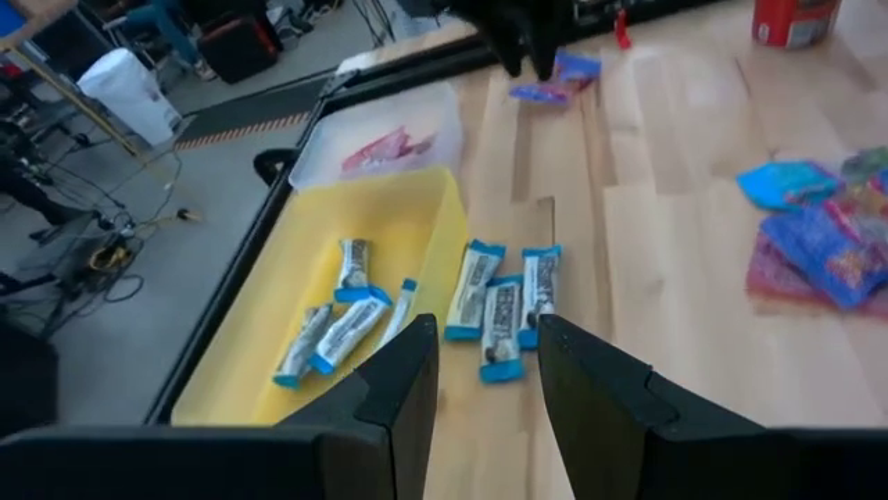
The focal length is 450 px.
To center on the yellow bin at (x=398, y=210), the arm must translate left.
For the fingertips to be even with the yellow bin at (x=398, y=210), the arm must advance 35.0cm.
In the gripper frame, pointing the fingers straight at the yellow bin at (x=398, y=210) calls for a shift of 6.1cm to the left and 5.9cm down.
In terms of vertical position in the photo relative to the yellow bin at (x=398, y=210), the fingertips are further down.
